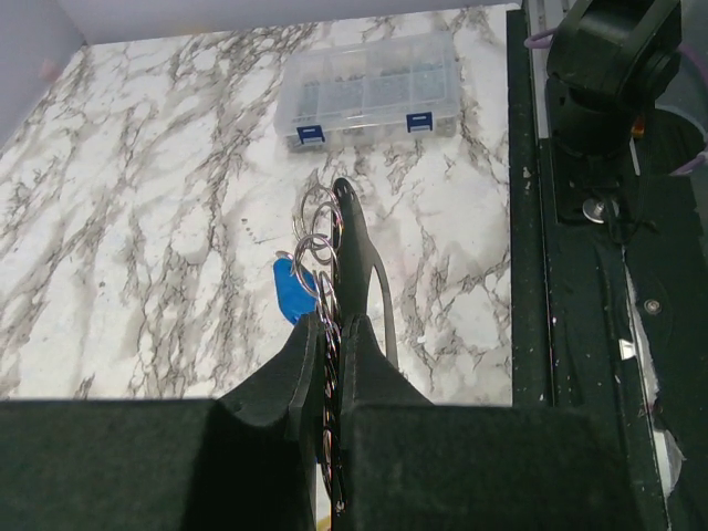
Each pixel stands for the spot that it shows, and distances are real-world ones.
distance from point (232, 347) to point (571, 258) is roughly 31.2 cm
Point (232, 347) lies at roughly 39.4 cm from the camera.
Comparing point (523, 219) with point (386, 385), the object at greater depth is point (523, 219).
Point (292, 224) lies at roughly 45.5 cm from the camera.
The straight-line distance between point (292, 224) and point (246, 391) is 38.3 cm.
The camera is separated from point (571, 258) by 37.8 cm.
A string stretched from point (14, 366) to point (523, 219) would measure 51.9 cm.
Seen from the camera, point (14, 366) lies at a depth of 42.7 cm.
